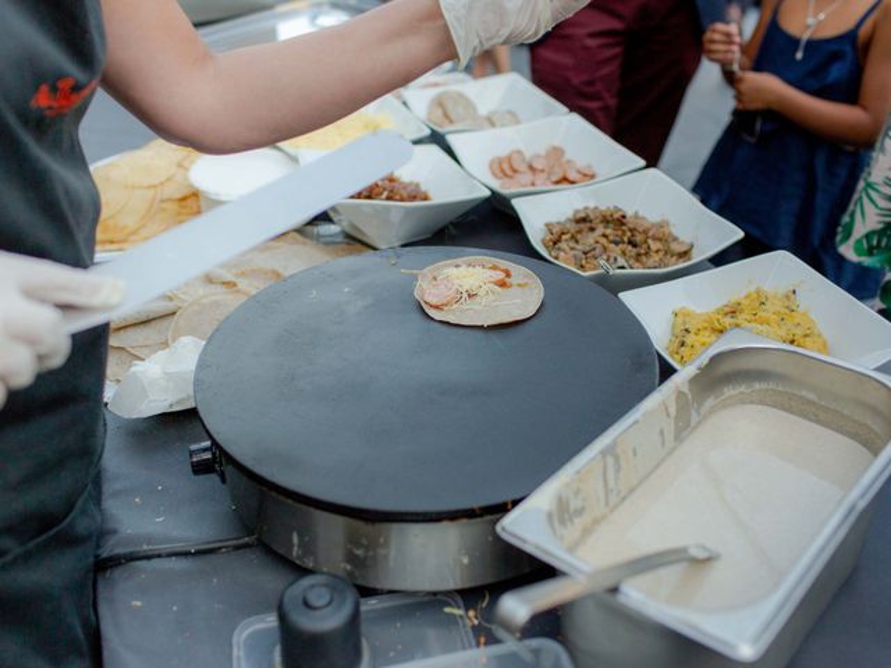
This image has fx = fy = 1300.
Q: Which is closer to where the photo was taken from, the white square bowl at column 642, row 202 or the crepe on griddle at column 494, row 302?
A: crepe on griddle
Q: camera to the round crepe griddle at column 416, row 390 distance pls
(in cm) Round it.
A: 107
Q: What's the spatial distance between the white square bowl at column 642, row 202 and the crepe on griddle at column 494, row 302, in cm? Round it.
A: 49
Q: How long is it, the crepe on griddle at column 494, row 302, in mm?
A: 117
